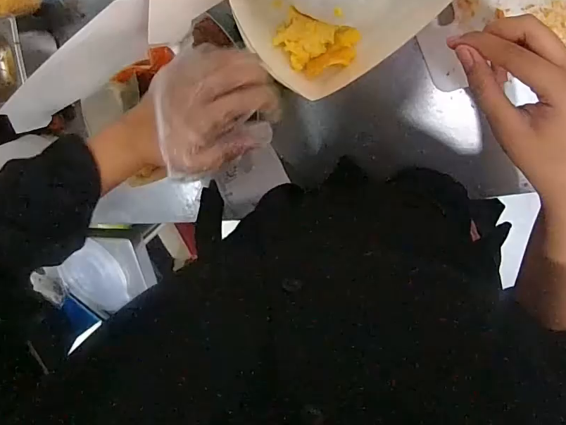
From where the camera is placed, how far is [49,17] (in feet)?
1.633

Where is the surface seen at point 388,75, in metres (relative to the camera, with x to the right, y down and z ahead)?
(0.105, -0.131, 0.402)

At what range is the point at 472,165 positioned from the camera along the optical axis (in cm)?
42.7

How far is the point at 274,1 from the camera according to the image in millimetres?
382

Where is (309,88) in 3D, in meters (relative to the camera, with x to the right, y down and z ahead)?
(0.024, -0.111, 0.378)

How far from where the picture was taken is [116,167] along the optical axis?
0.338m

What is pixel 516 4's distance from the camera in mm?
327

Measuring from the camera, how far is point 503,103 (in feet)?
0.739

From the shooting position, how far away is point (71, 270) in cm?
63.2

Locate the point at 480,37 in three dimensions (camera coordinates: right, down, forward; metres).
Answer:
(0.119, -0.099, 0.222)

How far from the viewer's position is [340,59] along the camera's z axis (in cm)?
38.0

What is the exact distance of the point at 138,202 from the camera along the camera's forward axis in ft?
2.239
